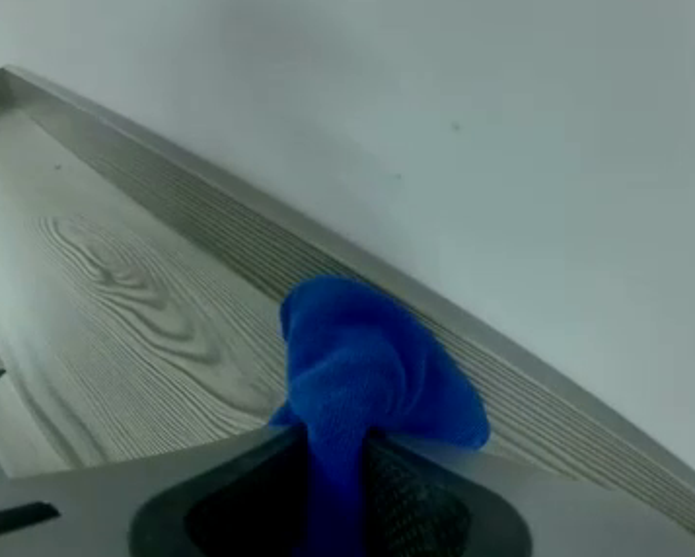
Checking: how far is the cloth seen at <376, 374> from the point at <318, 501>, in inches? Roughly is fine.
about 2 in
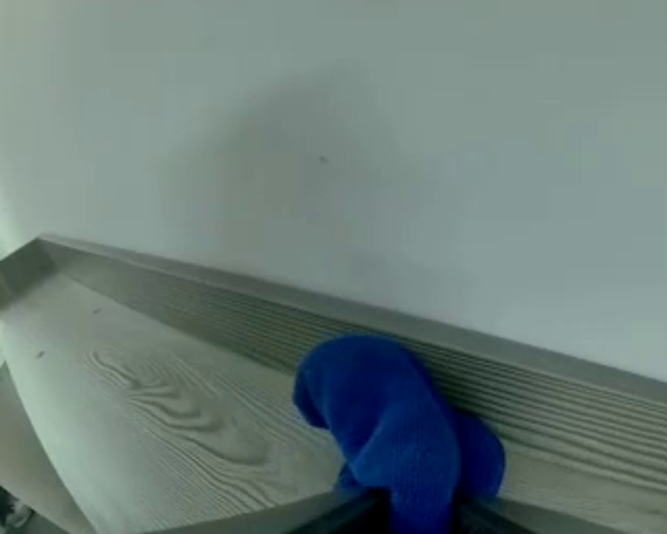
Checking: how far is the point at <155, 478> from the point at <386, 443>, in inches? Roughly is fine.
about 15 in
